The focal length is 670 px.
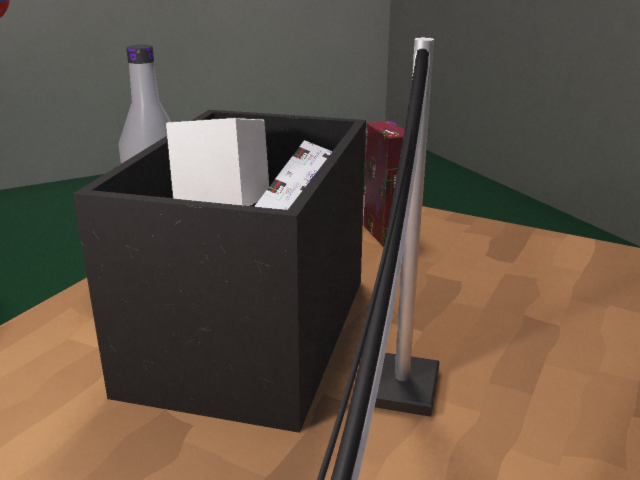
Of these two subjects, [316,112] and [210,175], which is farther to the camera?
[316,112]

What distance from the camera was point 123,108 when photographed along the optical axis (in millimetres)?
3876

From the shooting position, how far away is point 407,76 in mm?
4427

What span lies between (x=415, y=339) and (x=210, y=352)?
26.1 centimetres

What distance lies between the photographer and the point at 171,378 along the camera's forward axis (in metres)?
0.633

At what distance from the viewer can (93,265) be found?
1.967 feet

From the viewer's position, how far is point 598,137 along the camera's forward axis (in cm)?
316.0

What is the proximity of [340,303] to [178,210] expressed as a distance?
0.868 ft

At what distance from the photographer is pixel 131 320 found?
0.615 meters

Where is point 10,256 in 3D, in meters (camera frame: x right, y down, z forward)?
(-1.382, 0.074, 2.974)

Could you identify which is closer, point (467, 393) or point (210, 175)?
point (210, 175)

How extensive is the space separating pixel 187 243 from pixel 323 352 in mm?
205

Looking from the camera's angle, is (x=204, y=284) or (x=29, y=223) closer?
(x=204, y=284)

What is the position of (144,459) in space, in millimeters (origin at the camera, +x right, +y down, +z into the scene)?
(-156, 195, 591)

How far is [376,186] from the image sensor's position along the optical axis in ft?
3.199

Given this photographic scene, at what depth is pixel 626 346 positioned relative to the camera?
0.751 metres

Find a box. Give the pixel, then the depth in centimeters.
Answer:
(218, 160), 62.9 centimeters

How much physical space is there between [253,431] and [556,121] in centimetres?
311.9
